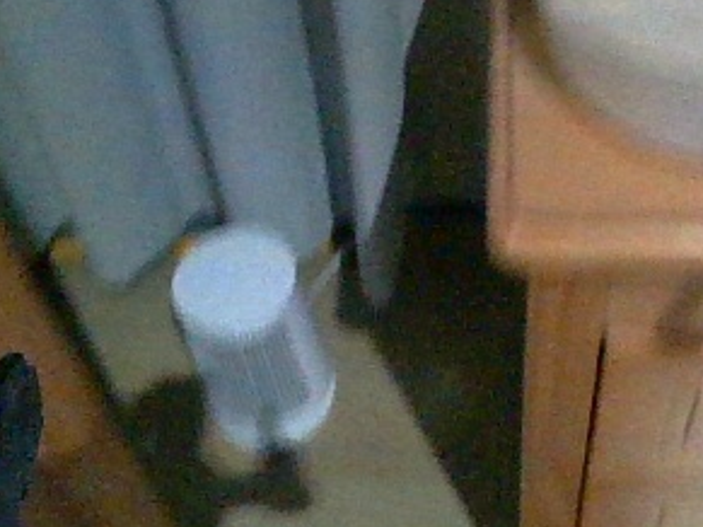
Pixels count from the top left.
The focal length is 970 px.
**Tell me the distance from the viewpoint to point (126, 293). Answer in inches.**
41.1 inches

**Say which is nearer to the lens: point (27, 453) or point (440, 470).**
point (27, 453)

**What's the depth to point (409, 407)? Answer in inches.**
35.9 inches

